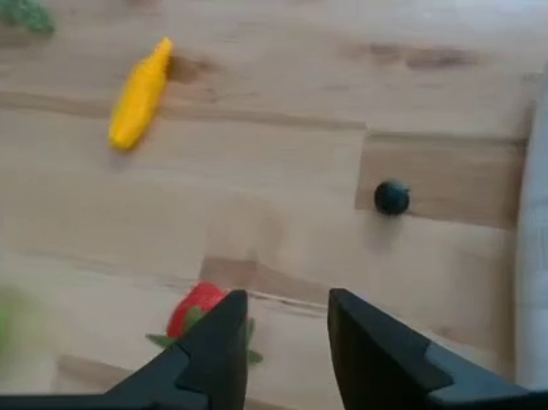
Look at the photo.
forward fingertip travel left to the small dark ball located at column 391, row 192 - 8 cm
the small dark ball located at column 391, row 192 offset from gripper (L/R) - Right by 5 cm
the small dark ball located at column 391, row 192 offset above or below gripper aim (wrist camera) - Up by 1 cm
